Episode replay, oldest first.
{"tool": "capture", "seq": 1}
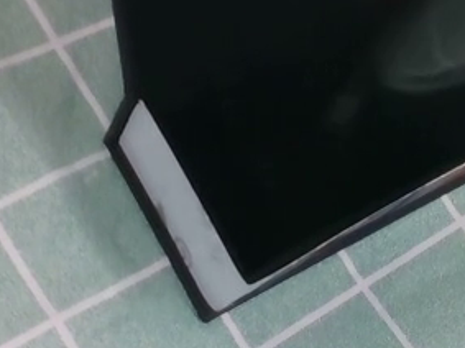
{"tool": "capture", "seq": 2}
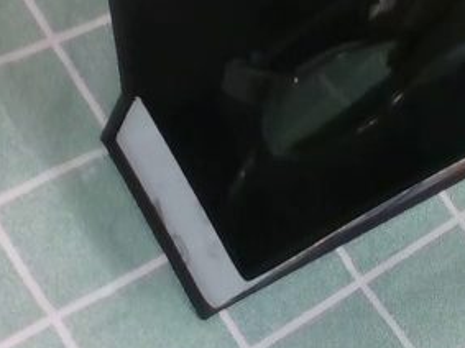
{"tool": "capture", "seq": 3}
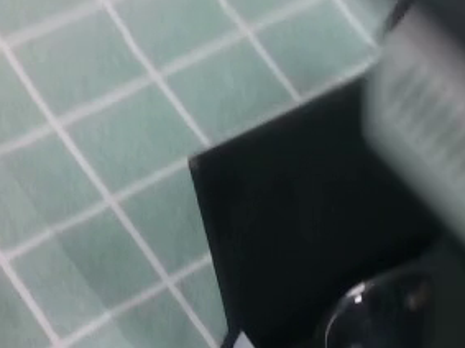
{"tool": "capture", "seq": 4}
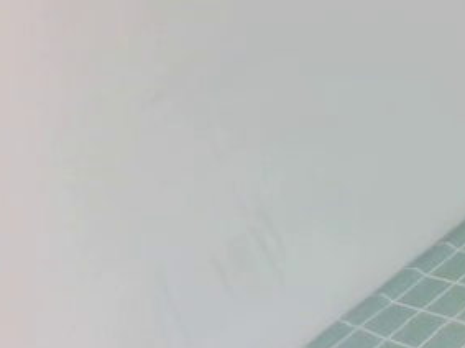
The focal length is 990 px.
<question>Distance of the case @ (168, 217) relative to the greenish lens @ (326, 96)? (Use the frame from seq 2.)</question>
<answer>about 6.1 cm</answer>
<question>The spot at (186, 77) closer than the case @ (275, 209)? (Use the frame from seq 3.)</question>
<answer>no</answer>
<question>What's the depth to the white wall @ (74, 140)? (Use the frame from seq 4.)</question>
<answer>about 76.9 cm</answer>
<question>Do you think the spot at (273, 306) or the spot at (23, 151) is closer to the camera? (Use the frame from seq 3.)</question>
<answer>the spot at (273, 306)</answer>
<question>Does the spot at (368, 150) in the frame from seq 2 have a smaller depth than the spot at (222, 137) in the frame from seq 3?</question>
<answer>yes</answer>
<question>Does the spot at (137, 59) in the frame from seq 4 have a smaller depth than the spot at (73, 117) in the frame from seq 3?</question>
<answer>no</answer>
